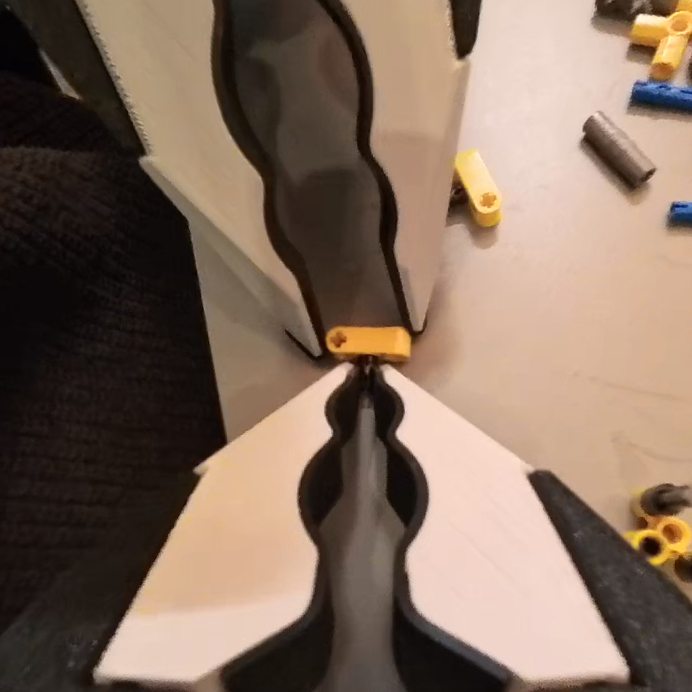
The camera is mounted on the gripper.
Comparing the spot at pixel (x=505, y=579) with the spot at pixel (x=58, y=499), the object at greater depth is the spot at pixel (x=58, y=499).
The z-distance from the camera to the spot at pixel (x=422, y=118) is 12.4 cm.
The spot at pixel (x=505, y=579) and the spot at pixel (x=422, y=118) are 9.6 cm apart.
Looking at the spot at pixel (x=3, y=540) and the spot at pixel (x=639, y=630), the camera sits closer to the spot at pixel (x=639, y=630).
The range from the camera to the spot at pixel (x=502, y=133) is 17.6 cm.
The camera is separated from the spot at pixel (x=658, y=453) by 13.4 cm.
